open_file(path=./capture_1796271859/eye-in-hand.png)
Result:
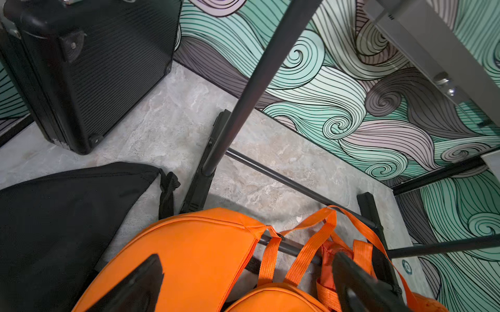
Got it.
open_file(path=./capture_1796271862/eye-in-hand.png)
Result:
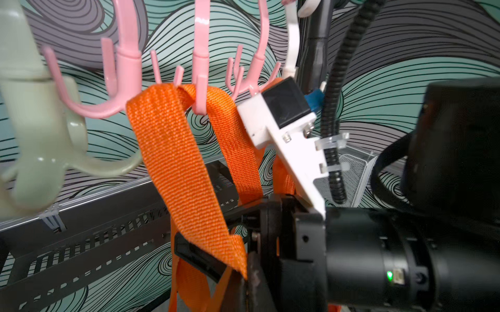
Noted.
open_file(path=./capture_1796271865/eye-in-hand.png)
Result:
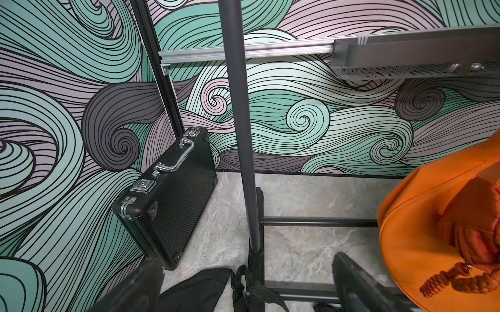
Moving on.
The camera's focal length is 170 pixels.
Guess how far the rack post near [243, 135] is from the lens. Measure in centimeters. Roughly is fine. About 24 cm.
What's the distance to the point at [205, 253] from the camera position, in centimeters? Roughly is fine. About 45 cm.
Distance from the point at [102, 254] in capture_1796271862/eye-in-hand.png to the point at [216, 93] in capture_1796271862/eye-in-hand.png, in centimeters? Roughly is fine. About 30 cm.
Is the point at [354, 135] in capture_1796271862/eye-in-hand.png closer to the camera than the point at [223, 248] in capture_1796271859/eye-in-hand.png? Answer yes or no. No.
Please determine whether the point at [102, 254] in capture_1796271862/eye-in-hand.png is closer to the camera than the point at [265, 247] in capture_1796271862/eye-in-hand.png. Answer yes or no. No.
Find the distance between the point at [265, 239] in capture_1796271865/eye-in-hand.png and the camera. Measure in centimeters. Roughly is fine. About 46 cm.
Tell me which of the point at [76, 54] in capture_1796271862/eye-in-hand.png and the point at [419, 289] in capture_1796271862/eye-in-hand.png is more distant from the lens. The point at [76, 54] in capture_1796271862/eye-in-hand.png.
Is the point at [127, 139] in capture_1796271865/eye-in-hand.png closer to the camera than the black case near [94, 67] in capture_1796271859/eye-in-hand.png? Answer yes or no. No.
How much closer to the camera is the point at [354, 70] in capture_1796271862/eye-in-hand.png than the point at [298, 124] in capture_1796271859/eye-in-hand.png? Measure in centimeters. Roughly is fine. 20 cm.
